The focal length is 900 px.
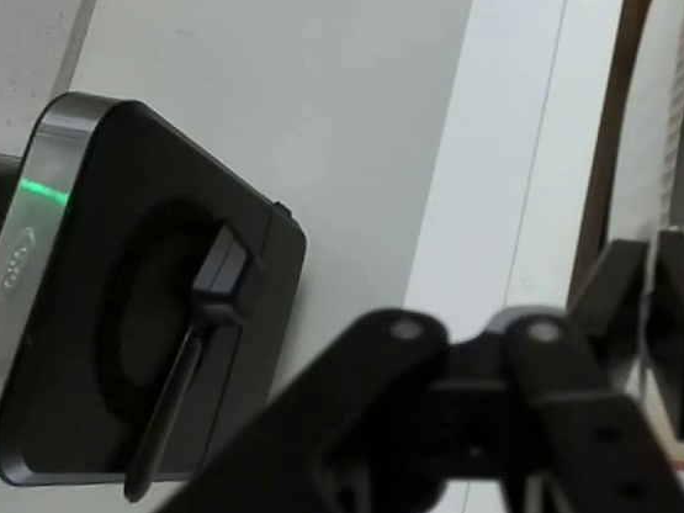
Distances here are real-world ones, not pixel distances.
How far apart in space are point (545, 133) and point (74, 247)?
214 mm

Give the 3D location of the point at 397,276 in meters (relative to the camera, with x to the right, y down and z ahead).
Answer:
(0.040, 0.014, 0.645)

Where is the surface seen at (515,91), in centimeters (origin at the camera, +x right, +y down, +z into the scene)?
(5.6, -5.4, 28.6)

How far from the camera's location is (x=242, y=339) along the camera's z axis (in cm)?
55.7

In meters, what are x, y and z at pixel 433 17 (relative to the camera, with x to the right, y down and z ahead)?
(0.069, -0.181, 0.673)

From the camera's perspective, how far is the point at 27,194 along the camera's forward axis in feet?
1.317

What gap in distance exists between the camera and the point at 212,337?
0.520 metres

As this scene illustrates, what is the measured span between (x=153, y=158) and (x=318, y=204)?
247 millimetres

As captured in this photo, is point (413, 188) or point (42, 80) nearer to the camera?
point (413, 188)

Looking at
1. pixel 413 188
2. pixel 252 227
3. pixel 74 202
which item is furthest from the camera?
pixel 413 188

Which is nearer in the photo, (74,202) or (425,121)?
(74,202)

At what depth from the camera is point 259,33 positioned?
709 mm

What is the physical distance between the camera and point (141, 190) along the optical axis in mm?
431

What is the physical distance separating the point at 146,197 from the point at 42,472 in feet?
0.411

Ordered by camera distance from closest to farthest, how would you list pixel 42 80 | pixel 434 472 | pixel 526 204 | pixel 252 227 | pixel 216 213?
pixel 434 472 → pixel 526 204 → pixel 216 213 → pixel 252 227 → pixel 42 80

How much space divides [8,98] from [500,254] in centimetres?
56.7

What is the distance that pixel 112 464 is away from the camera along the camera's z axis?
1.478 feet

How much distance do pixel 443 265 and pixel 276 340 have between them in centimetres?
33.9

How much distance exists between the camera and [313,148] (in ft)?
2.236

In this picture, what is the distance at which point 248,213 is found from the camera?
531 mm

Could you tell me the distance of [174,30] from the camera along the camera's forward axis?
2.396ft

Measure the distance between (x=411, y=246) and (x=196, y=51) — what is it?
23.6 cm

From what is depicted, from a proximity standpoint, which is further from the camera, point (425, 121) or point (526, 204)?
point (425, 121)
